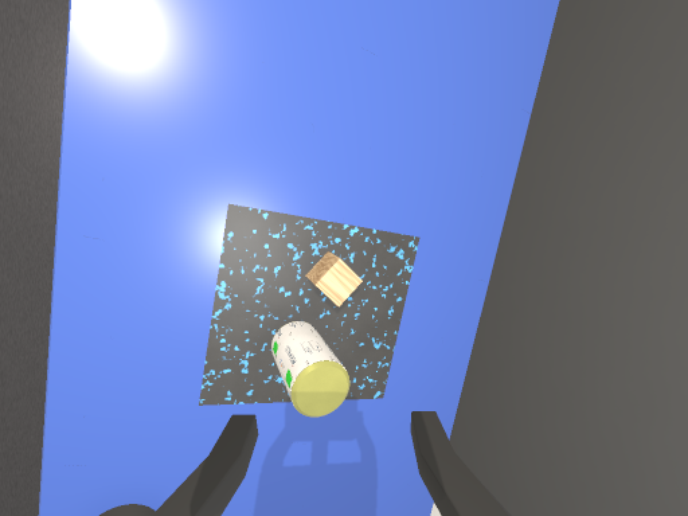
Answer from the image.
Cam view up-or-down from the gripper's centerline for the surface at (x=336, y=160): up
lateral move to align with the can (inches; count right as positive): -1.4
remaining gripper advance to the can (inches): 8.1
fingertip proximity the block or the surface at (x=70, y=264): block
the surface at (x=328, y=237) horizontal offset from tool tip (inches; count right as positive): -0.9
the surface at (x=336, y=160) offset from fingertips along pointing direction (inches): 14.4
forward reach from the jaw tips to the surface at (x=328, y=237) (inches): 13.8
